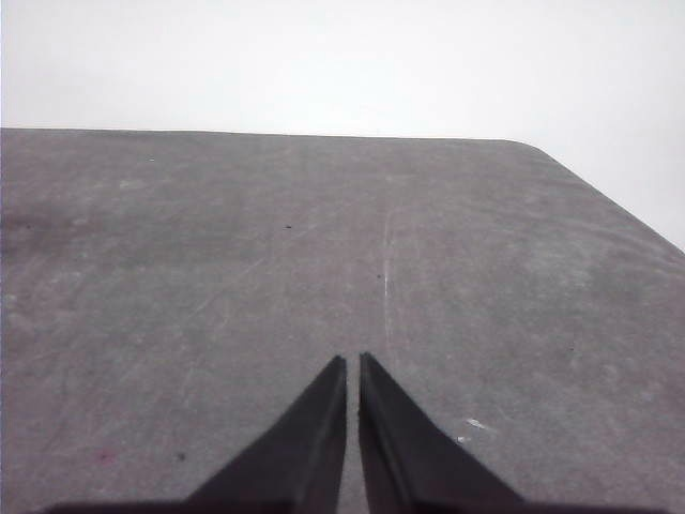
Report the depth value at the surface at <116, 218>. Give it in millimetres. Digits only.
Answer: 449
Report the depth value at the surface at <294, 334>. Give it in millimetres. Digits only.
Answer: 324
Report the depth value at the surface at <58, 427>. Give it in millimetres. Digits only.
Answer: 248
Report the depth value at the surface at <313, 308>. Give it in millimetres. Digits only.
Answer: 350
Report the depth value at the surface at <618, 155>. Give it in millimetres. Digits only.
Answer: 781
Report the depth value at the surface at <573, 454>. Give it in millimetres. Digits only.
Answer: 256
